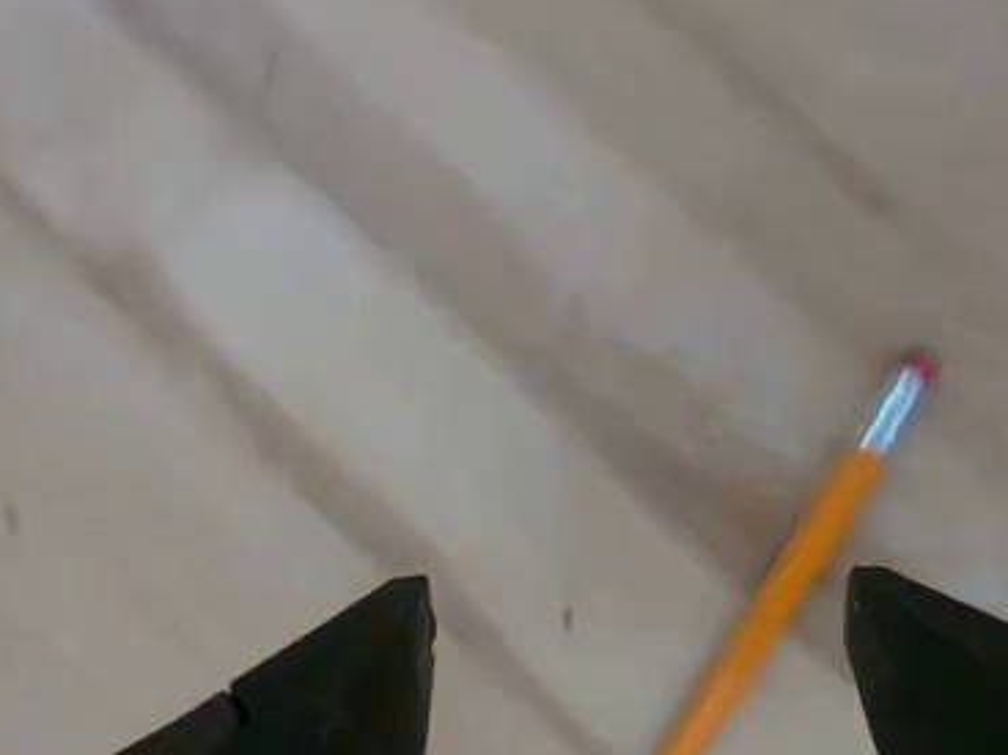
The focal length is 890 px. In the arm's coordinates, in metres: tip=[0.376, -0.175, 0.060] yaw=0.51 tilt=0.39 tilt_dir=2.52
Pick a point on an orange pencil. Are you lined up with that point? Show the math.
Orange pencil: pixel (751, 641)
Where the gripper would land: (662, 547)
Offset right in the picture ≈ 0.017 m
Offset up in the picture ≈ -0.017 m
Picture right, in the arm's axes = (cos(yaw), sin(yaw)) = (cos(0.51), sin(0.51)) = (0.873, 0.488)
Picture up, in the arm's axes = (-sin(yaw), cos(yaw)) = (-0.488, 0.873)
Move = offset right × picture right + offset up × picture up = 0.017 × (0.873, 0.488) + (-0.017) × (-0.488, 0.873) = (0.023, -0.007) m
Target = tip + move = (0.376, -0.175) + (0.023, -0.007) = (0.399, -0.182) m
Length of the move = √(0.023² + (-0.007)²) = 0.024 m
Lined up (within 0.02 m)? 0.024 ≥ 0.02, so no
